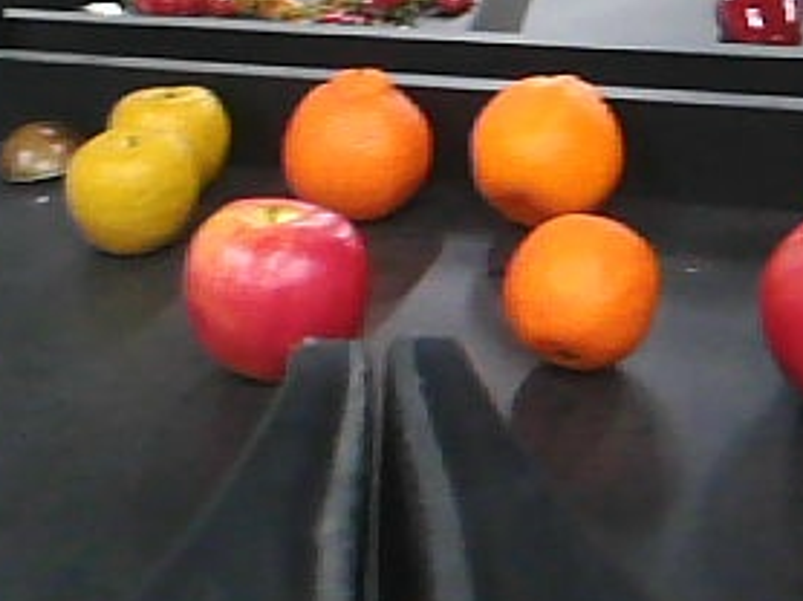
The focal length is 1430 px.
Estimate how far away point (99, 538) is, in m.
0.605
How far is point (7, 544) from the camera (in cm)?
60.5
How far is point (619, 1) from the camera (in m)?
1.387
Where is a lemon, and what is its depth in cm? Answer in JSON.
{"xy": [131, 177], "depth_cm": 86.6}
